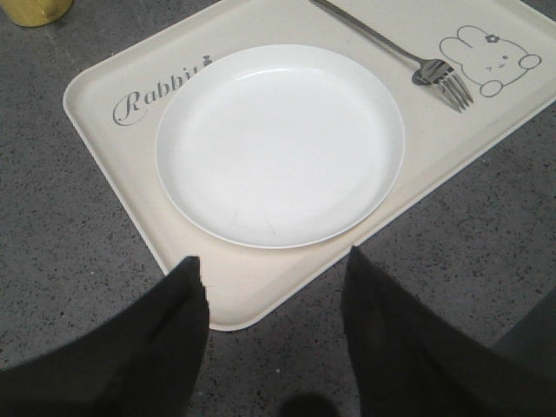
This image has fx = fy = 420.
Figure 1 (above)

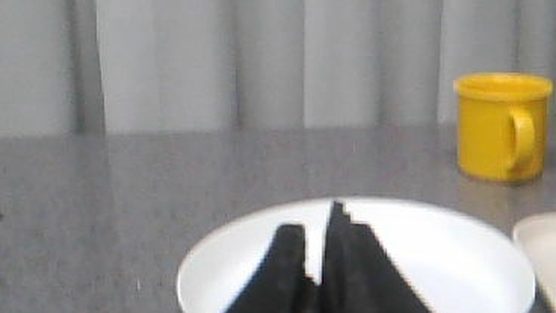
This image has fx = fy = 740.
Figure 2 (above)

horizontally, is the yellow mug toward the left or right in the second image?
Right.
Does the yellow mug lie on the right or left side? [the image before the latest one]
Left.
